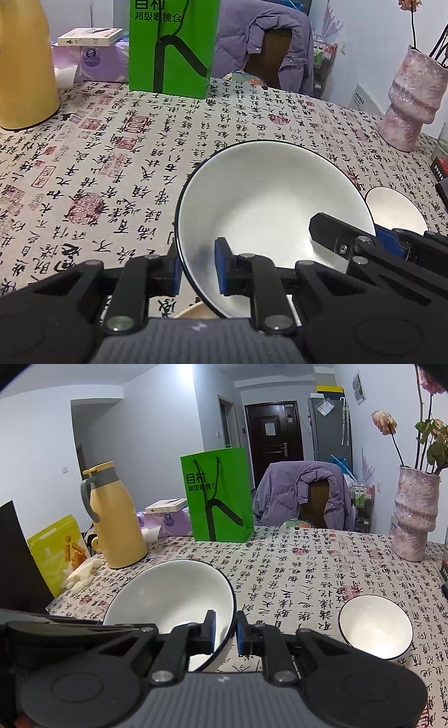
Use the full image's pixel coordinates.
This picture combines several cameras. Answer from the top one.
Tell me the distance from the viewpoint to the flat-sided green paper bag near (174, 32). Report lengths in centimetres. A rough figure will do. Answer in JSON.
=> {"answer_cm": 44}
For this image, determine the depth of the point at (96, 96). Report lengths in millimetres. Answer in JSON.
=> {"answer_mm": 500}
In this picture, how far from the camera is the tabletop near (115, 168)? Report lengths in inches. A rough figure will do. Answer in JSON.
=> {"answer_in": 14}
